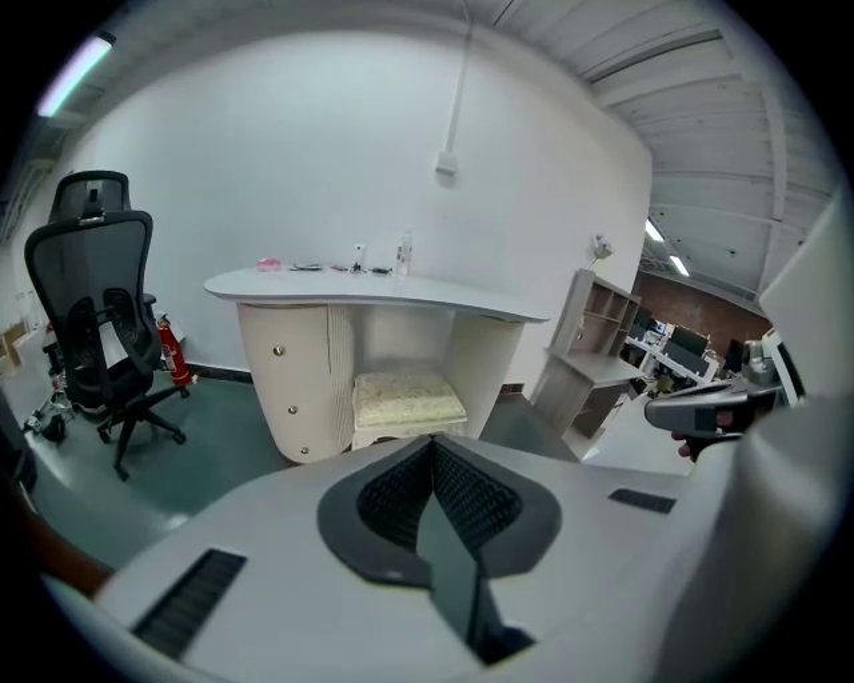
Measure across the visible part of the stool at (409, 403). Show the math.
Actual span ~ 33.0 cm
Endpoints: (354, 411), (458, 397)
Apparent span = sqrt((458 - 354)**2 + (411 - 397)**2) = 105 px
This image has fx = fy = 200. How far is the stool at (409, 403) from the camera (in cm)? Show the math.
Distance from the camera = focal length * actual span / apparent span = 200 * 33.0 / 105 = 62.9 cm
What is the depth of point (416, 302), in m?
0.53
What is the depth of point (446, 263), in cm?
95.4
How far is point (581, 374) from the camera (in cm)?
105.2
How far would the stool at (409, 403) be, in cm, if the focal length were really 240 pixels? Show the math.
Distance from the camera = focal length * actual span / apparent span = 240 * 33.0 / 105 = 75.4 cm
